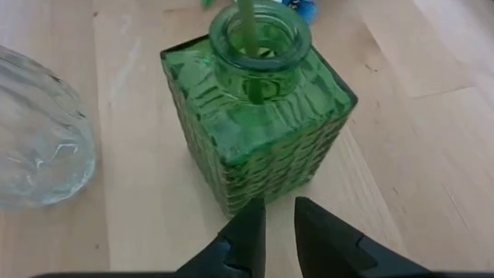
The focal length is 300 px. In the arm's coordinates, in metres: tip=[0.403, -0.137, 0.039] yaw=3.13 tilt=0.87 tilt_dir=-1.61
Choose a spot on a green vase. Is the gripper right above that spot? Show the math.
Green vase: pixel (259, 106)
Where the gripper would land: (271, 237)
Offset right in the image: about -0.009 m
Offset up in the image: about 0.025 m
Image right, in the arm's axes = (cos(yaw), sin(yaw)) = (cos(3.13), sin(3.13)) = (-1.000, 0.012)
Image up, in the arm's axes = (-sin(yaw), cos(yaw)) = (-0.012, -1.000)
Move = offset right * image right + offset up * image up = -0.009 * (-1.000, 0.012) + 0.025 * (-0.012, -1.000) = (0.009, -0.025) m
Target = tip + move = (0.403, -0.137) + (0.009, -0.025) = (0.412, -0.162) m
Length of the move = sqrt(0.009^2 + (-0.025)^2) = 0.027 m
Lined up (within 0.02 m)? 0.027 >= 0.02, so no
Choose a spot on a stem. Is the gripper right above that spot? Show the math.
Stem: pixel (247, 24)
Where the gripper would land: (271, 237)
Offset right in the image: about -0.013 m
Offset up in the image: about 0.042 m
Image right, in the arm's axes = (cos(yaw), sin(yaw)) = (cos(3.13), sin(3.13)) = (-1.000, 0.012)
Image up, in the arm's axes = (-sin(yaw), cos(yaw)) = (-0.012, -1.000)
Move = offset right * image right + offset up * image up = -0.013 * (-1.000, 0.012) + 0.042 * (-0.012, -1.000) = (0.012, -0.042) m
Target = tip + move = (0.403, -0.137) + (0.012, -0.042) = (0.415, -0.179) m
Length of the move = sqrt(0.012^2 + (-0.042)^2) = 0.044 m
Lined up (within 0.02 m)? 0.044 >= 0.02, so no
